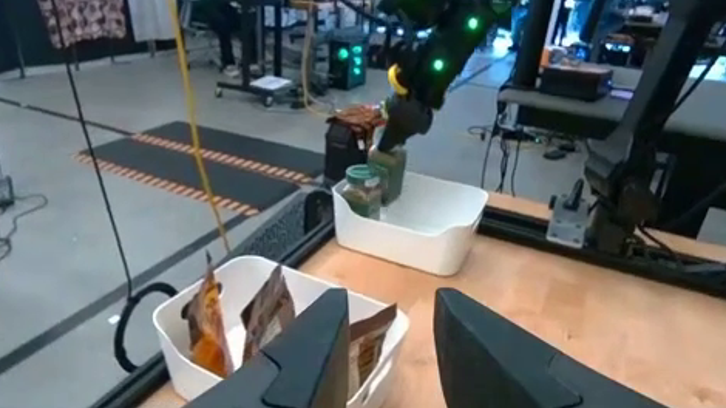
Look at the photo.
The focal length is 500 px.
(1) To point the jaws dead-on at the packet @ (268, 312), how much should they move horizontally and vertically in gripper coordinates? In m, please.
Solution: 0.068 m left, 0.134 m down
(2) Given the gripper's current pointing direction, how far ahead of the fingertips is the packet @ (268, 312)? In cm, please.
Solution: 24.4 cm
